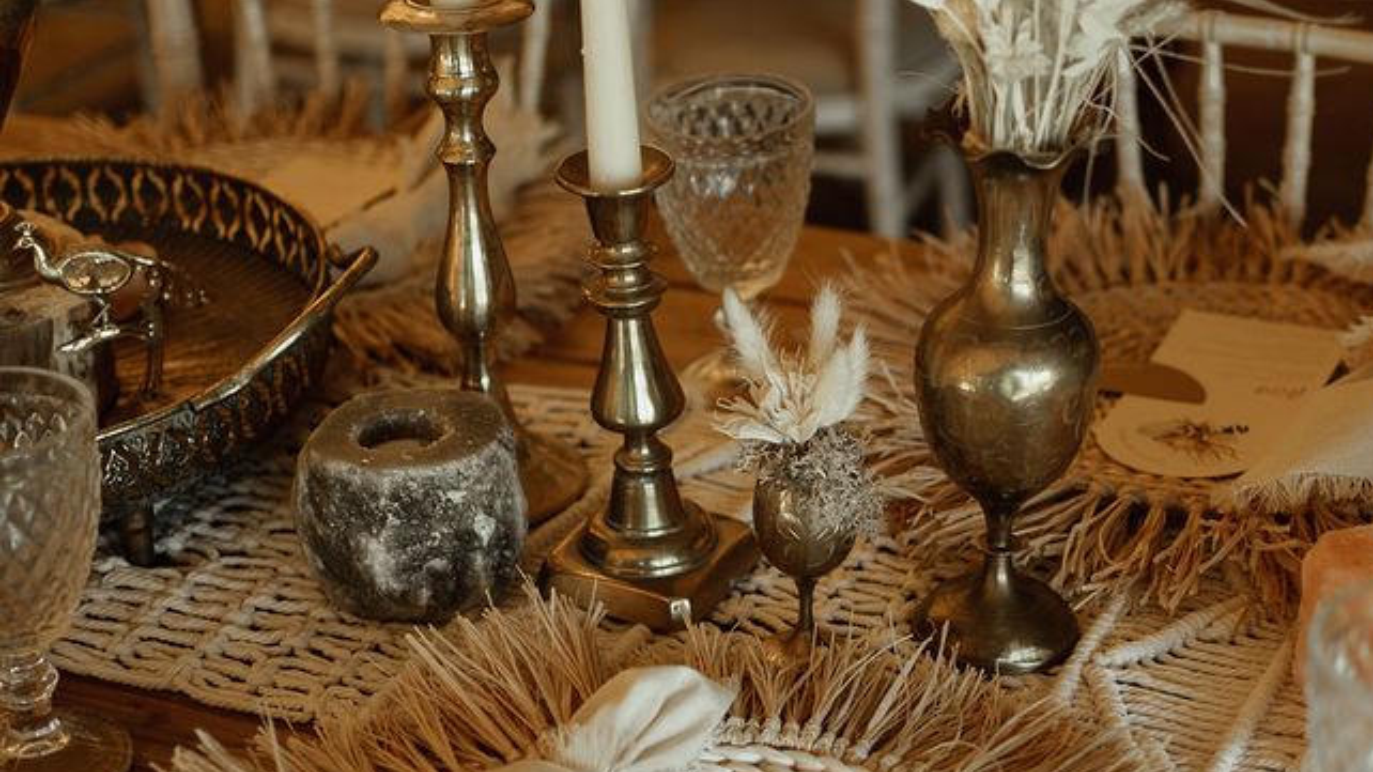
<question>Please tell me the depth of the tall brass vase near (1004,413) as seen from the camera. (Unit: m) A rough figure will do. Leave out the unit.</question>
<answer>1.28</answer>
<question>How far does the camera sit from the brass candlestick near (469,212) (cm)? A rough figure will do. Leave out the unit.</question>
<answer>144</answer>
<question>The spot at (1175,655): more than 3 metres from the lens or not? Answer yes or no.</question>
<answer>No</answer>
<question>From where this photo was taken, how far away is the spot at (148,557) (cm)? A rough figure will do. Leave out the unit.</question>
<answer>144</answer>
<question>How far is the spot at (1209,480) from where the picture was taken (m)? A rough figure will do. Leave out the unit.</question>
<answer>1.43</answer>
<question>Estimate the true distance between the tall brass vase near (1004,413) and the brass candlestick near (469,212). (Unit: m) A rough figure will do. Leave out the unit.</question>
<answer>0.28</answer>
